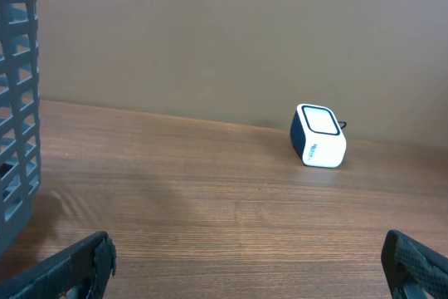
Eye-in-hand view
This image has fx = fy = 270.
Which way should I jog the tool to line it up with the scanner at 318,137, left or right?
Right.
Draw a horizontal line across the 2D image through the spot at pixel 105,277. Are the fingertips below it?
No.
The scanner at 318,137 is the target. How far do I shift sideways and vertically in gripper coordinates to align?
Right by 13.4 cm, down by 13.2 cm.
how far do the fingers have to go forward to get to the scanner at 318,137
Around 40.3 cm.
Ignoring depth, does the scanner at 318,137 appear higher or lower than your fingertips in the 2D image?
Higher.
